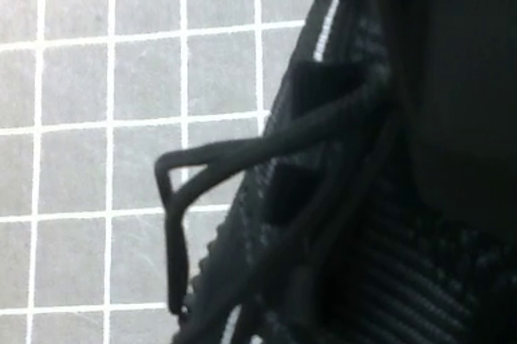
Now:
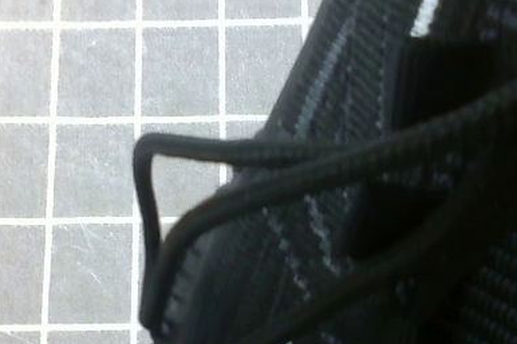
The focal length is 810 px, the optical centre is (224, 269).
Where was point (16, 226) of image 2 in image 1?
[81, 219]
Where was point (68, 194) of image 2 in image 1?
[125, 189]
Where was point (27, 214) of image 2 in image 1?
[89, 209]
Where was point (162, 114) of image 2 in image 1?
[206, 113]
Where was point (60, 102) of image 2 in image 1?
[116, 107]
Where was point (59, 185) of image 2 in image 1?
[117, 181]
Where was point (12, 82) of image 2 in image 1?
[74, 92]
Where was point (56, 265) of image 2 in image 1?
[116, 252]
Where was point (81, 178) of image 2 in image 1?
[135, 174]
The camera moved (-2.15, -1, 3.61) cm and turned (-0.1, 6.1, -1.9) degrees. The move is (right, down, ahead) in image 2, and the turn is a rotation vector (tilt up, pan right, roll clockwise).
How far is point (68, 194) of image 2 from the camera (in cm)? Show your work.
Same point in image 1: (125, 189)
Lens distortion: small
Corrected for the turn = (125, 189) rotated by (0.1, -6.1, 1.9) degrees = (39, 181)
Disparity in x = 39 - 68 = -29 px
Pixels from centre = 39 - 224 = -185 px
Depth = (focal length · move right - pixels from centre · move ahead) / disparity = (810 · (-2.15) - (-185) · 3.61) / (-29) = (-1741.5 - (-667.85)) / (-29) = -1073.65 / (-29) = 37.0 cm
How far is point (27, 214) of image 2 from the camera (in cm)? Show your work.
Same point in image 1: (89, 209)
Lens distortion: small
Corrected for the turn = (89, 209) rotated by (0.1, -6.1, 1.9) degrees = (1, 200)
Disparity in x = 1 - 27 = -26 px
Pixels from centre = 1 - 224 = -223 px
Depth = (focal length · move right - pixels from centre · move ahead) / disparity = (810 · (-2.15) - (-223) · 3.61) / (-26) = (-1741.5 - (-805.03)) / (-26) = -936.47 / (-26) = 36.0 cm
